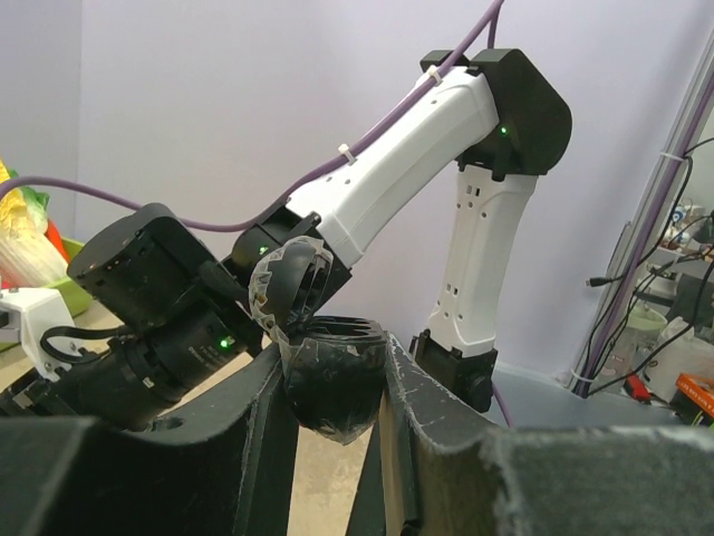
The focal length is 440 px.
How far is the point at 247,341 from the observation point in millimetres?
299

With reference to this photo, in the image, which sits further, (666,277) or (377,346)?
(666,277)

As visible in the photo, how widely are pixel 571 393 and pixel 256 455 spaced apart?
0.800m

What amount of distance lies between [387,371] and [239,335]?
0.207 m

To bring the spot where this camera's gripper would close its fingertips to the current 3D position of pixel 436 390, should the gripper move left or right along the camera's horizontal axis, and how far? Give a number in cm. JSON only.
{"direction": "right", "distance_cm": 2.4}

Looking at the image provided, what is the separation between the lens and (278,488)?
0.095m

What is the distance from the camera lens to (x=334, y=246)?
1.037ft

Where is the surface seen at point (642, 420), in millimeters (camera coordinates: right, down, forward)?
(463, 248, 716)

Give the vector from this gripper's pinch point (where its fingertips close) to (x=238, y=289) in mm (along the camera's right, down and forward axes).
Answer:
(-75, -12, 139)

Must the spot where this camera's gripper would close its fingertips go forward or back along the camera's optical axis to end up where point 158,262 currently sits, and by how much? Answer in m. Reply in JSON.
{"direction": "forward", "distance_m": 0.110}

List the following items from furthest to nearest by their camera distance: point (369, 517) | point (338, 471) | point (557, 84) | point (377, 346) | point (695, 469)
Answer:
point (557, 84), point (338, 471), point (369, 517), point (377, 346), point (695, 469)

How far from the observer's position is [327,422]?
0.376 feet

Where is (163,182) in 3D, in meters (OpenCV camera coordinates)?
(-0.384, -0.170, 0.826)

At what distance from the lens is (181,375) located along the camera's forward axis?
28.6 cm

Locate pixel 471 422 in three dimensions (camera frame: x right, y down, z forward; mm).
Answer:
(18, 26, 75)

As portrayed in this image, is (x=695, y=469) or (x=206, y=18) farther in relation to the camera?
(x=206, y=18)

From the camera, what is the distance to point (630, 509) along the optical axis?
0.098 feet

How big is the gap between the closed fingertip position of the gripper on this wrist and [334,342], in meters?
0.030

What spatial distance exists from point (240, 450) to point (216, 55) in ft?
2.706

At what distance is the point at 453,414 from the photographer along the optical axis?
7.9 centimetres

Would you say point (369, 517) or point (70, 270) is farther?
point (369, 517)

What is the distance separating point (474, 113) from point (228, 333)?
0.250 m

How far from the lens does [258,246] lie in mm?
310

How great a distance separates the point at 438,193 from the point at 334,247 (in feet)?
1.524

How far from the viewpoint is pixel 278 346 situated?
122 millimetres

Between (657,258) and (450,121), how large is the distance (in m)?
0.554

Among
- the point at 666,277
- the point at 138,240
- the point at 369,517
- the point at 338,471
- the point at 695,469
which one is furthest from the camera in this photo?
the point at 666,277
